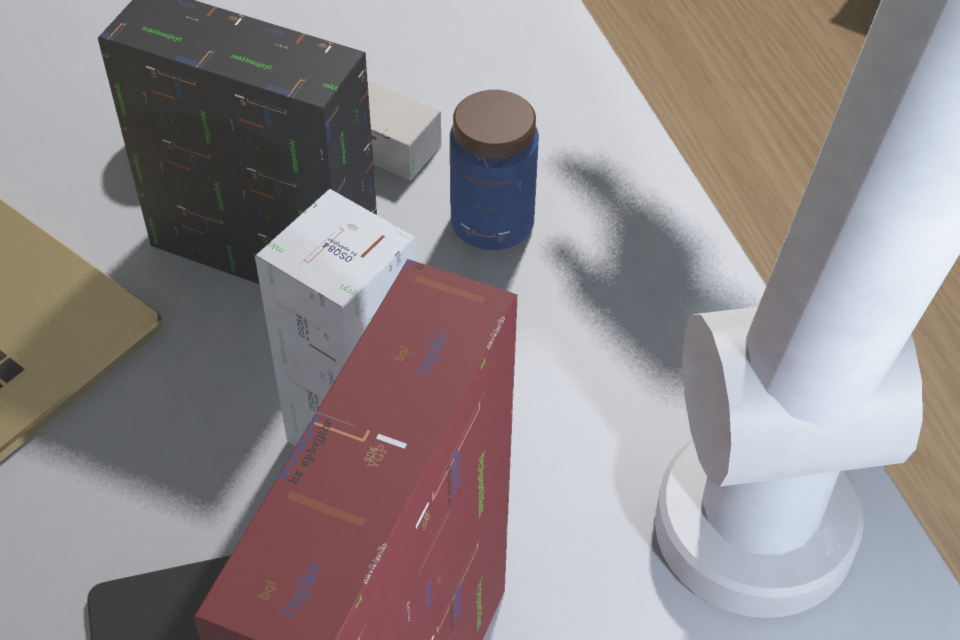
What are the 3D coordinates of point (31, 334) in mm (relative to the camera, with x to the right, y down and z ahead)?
(-323, 10, 1044)

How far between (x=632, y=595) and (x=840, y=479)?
0.512 ft

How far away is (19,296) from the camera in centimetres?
106.6

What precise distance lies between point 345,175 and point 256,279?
145 mm

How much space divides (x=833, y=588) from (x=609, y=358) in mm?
233

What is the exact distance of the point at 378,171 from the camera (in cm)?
116.6

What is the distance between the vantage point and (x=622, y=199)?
114.8 cm

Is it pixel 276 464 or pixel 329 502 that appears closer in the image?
pixel 329 502

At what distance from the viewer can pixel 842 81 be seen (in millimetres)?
2211

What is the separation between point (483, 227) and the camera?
1087 millimetres

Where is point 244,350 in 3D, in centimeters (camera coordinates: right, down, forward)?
(-17.1, 2.2, 105.2)

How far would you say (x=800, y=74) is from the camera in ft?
7.283

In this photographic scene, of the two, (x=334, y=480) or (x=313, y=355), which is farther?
(x=313, y=355)

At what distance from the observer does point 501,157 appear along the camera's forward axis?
3.389 ft

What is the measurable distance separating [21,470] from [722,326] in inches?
19.39

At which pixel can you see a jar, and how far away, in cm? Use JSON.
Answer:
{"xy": [493, 169], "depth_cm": 103.8}

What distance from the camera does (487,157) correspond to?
103.3 cm

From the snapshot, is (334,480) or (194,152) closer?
(334,480)
